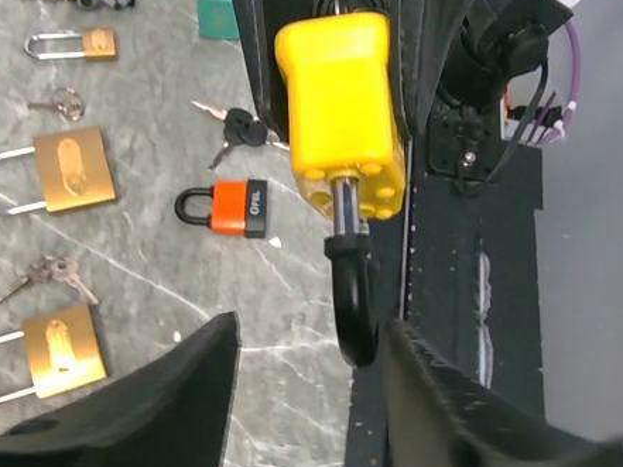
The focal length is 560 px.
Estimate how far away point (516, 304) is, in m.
0.463
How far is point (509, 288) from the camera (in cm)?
46.7
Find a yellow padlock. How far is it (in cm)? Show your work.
Location: (332, 57)
Edge pixels: (290, 125), (394, 113)
Size in the image = √((394 − 290)² + (125 − 113)²) = 105 px
Physical size ≈ 2.3 cm
Depth = focal length × physical size ÷ size in the image = 560 × 2.3 ÷ 105 = 12.3 cm
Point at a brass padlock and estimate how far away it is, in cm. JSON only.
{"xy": [60, 339], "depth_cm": 37.7}
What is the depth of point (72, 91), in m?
0.459
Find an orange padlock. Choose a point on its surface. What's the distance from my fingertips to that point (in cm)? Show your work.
Where the fingertips would meet: pixel (310, 330), depth ≈ 14.9 cm
Orange padlock: pixel (239, 212), depth ≈ 42.7 cm
Forward = object depth − fingertip depth = 42.7 − 14.9 = 27.8 cm
Right of the fingertips ≈ -6.6 cm
Down from the fingertips ≈ -5.8 cm
Distance = √(forward² + right² + down²) = √(27.8² + (-6.6)² + (-5.8)²) = 29.2 cm
